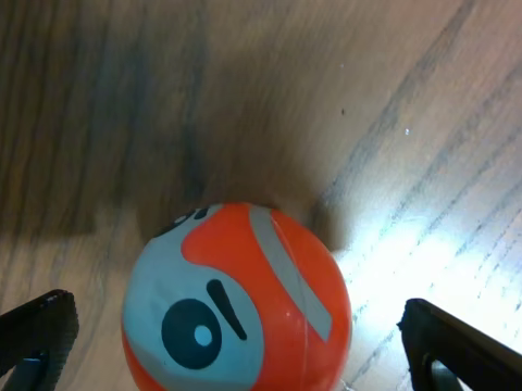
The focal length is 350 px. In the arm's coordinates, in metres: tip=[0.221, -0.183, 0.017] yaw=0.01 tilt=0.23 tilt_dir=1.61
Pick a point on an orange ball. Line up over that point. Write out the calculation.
Orange ball: at (235, 319)
Spot straight below the gripper: (236, 275)
Offset right in the image ~ 0.000 m
Offset up in the image ~ 0.016 m, after correcting for the viewing angle (in raw pixels, the point is below the landing spot)
Image right, in the arm's axes = (cos(yaw), sin(yaw)) = (cos(0.01), sin(0.01)) = (1.000, 0.010)
Image up, in the arm's axes = (-sin(yaw), cos(yaw)) = (-0.010, 1.000)
Move = offset right * image right + offset up * image up = 0.000 * (1.000, 0.010) + 0.016 * (-0.010, 1.000) = (0.000, 0.016) m
New position = tip + move = (0.221, -0.183) + (0.000, 0.016) = (0.221, -0.167) m
Length of the move = sqrt(0.000**2 + 0.016**2) = 0.016 m
Lined up before moving (within 0.02 m)? 0.016 < 0.02, so yes
